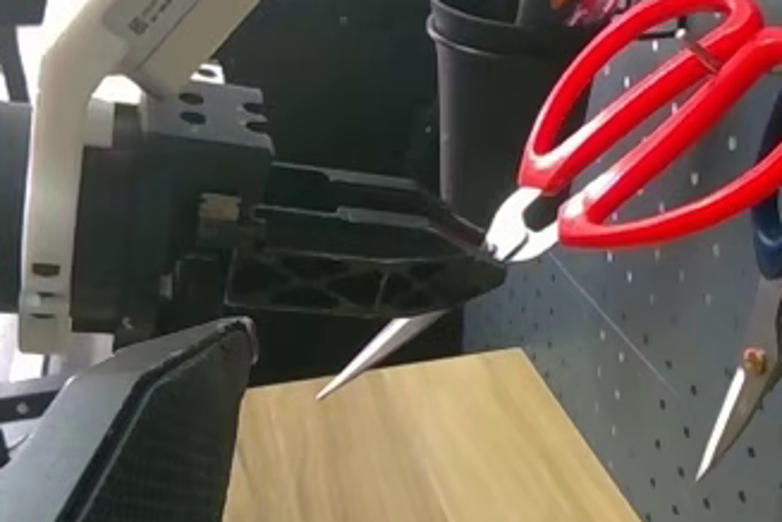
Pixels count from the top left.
If the image were mirrored left-to-right, which side would the black cup be on relative to the red scissors, left or right?
A) right
B) left
A) right
If the black cup stays put and the red scissors is nudged so they touch, which way is the red scissors nudged, left or right, as the camera sees it?
A) right
B) left
B) left
If this scene were split into depth-ordered layers for compositing, would the layer for the black cup sit above the layer for the red scissors?
A) yes
B) no
B) no
Pulled directly away from the camera, would the black cup lead the way ahead of the red scissors?
A) yes
B) no
A) yes
